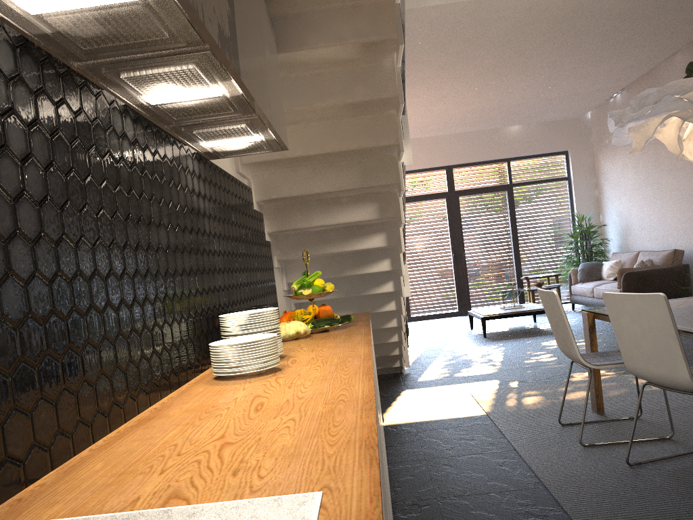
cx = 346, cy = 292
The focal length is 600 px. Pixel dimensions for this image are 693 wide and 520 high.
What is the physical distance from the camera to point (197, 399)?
1616mm

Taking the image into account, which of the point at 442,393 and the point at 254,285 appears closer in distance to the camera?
the point at 254,285

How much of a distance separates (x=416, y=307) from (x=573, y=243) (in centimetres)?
311

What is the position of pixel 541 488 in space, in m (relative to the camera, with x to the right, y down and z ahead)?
(0.96, 0.96, 2.95)

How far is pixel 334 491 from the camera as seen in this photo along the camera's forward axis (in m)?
0.83

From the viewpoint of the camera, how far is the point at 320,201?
3800 mm

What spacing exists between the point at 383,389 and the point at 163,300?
413 centimetres

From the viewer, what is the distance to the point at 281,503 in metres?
0.82

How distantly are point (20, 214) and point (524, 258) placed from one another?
1130cm

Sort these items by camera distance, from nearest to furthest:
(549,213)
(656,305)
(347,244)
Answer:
(656,305), (347,244), (549,213)

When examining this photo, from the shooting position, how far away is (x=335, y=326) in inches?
118

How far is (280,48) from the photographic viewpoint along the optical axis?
2605mm

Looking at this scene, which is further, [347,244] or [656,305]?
[347,244]

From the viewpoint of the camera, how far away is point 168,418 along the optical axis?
1423mm

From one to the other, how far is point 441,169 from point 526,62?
4.25 m

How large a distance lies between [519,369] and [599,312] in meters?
2.14

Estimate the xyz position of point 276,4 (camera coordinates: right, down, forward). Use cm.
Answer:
(-29, -121, 251)

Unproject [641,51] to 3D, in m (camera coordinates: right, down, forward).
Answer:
(3.65, -2.99, 7.42)

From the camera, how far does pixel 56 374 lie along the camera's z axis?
1142 mm

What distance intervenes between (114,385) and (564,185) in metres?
11.4

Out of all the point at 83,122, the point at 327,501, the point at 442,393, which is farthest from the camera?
the point at 442,393

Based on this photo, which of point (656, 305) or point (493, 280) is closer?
point (656, 305)

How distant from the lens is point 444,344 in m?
8.11
